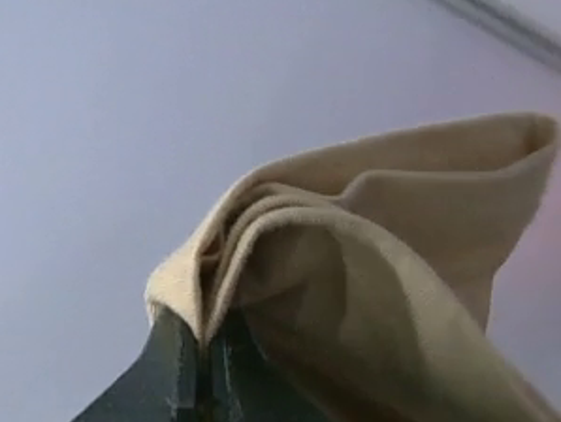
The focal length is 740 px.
Prompt: How far is the surface at column 224, row 38 from me, looking through this camera?
Response: Approximately 88.1cm

Prompt: Tell me the distance between the surface at column 181, row 309 and the surface at column 119, row 368.
Response: Approximately 82.2cm

Prompt: Need depth of the surface at column 529, row 178 from the camera.
Response: Approximately 15.7cm

Prompt: What's the distance to the surface at column 119, row 368 from the camera position?
Response: Approximately 90.8cm

Prompt: Please verify whether the lens is less than 42cm from the surface at column 368, row 123. Yes or no?
Response: No

Prompt: Tell me the distance from the camera to the surface at column 332, row 208.
Response: Approximately 13.1cm

